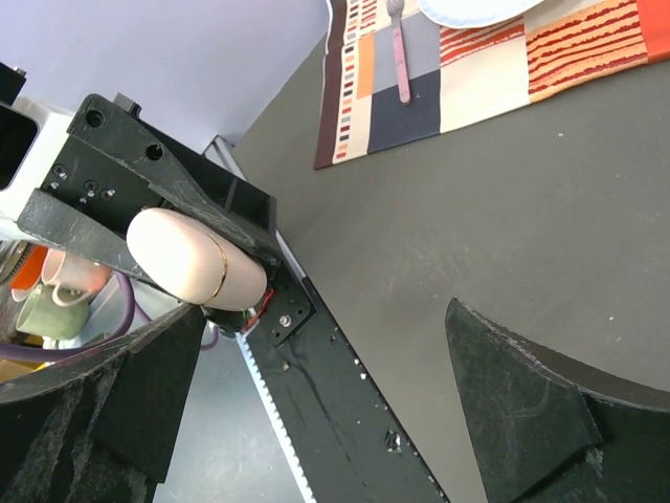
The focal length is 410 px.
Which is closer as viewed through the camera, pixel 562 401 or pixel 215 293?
pixel 562 401

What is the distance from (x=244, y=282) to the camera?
5.68 inches

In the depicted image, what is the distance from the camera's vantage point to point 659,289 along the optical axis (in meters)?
0.294

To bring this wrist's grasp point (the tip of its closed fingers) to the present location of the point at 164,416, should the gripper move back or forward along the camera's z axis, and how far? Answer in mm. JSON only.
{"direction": "back", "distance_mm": 35}

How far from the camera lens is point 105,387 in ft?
0.277

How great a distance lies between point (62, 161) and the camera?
19.5 cm

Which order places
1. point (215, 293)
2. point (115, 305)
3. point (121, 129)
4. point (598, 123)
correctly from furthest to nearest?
point (115, 305), point (598, 123), point (121, 129), point (215, 293)

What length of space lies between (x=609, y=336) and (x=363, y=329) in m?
0.217

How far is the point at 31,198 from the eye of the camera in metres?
0.185

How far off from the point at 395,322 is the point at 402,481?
0.142 metres

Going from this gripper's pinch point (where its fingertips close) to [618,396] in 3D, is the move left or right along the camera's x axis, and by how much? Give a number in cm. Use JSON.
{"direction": "right", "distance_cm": 5.2}

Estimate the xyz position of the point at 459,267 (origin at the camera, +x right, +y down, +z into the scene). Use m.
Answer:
(0.118, 0.012, 0.389)

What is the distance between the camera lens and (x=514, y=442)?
0.094 meters

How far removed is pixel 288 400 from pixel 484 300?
23.6cm

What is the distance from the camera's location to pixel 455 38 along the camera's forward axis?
18.47 inches

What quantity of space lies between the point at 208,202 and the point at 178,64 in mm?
539

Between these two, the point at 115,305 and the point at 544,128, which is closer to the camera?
the point at 544,128

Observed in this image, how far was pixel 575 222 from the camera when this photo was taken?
1.117ft

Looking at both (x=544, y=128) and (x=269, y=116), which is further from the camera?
(x=269, y=116)

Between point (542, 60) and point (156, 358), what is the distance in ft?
1.431

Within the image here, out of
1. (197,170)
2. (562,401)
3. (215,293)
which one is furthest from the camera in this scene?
(197,170)

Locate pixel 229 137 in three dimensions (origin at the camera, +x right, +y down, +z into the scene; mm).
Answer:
(-186, -207, 723)

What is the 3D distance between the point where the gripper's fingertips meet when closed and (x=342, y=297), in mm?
310

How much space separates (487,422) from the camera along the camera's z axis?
11.0 centimetres

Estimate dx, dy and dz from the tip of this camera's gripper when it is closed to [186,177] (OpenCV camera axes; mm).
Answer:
(-60, -54, 28)

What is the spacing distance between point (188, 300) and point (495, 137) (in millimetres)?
365

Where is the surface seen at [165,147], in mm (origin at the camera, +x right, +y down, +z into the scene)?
(-76, -49, 184)
